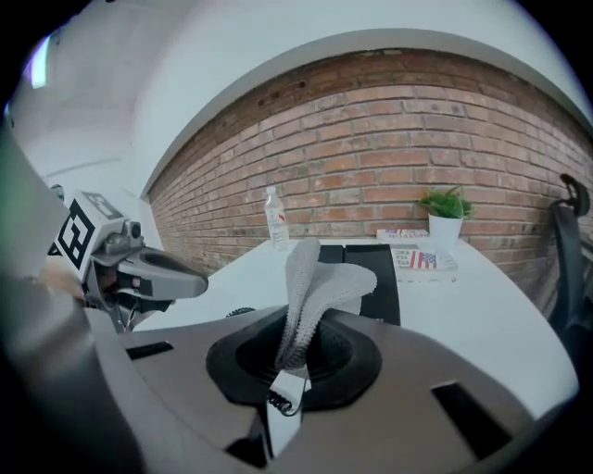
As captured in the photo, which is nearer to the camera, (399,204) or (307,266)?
(307,266)

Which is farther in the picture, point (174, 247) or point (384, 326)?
point (174, 247)

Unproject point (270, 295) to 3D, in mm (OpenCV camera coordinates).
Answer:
(-61, 130, 287)

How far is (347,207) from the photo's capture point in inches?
19.13

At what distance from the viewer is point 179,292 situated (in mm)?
126

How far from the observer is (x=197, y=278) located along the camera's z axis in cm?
14.2

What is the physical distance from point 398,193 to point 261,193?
1.808ft

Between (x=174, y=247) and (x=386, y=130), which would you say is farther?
(x=174, y=247)

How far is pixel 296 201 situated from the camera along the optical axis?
1.839 feet

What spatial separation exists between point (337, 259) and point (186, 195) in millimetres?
1229

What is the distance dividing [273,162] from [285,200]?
170 mm

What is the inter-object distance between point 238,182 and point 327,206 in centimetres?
46.3

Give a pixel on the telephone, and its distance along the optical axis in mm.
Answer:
(378, 269), 177 mm

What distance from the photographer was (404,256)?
0.27 meters

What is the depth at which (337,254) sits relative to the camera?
0.22 metres

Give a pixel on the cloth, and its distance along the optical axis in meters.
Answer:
[319,277], 0.107 meters

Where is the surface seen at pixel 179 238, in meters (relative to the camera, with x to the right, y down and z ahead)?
(-1.268, 0.024, 1.229)

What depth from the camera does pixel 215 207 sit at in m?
0.79

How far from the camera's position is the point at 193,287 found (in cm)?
13.5
